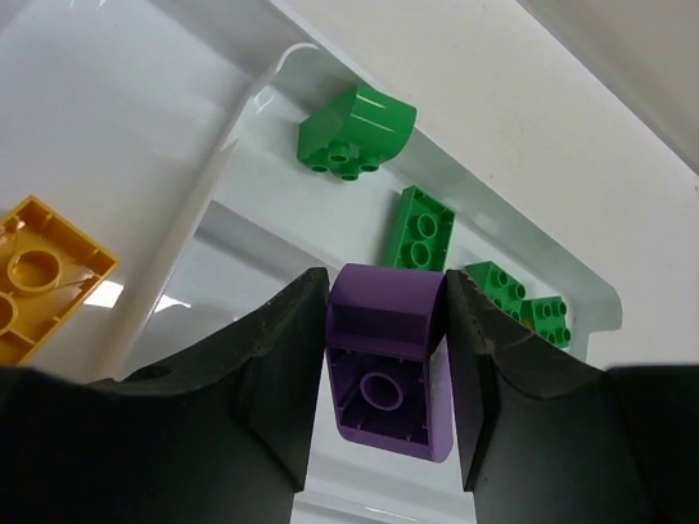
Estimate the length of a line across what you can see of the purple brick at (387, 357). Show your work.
Real size ≈ 5.5 cm
Edges: (384, 267), (392, 450)
Size in pixels = √((392 - 384)² + (450 - 267)²) = 183 px
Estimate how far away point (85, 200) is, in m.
0.174
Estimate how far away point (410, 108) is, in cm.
21.6
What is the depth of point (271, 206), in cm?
21.8
